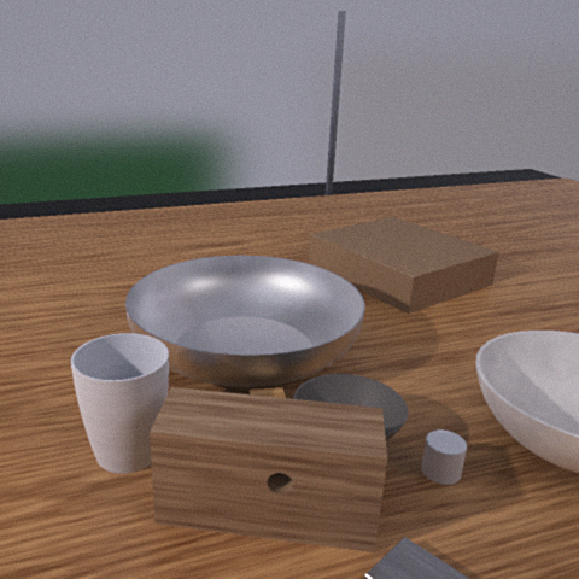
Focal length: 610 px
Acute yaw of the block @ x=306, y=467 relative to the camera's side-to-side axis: 5 deg
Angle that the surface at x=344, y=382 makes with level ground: 64 deg
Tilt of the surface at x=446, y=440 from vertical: 90 deg
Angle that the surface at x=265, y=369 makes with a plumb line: 13 deg
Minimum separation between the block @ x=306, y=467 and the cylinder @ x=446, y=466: 0.052 metres
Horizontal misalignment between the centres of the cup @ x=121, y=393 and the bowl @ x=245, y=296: 0.201 metres
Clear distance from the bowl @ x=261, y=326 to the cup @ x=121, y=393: 0.041 metres
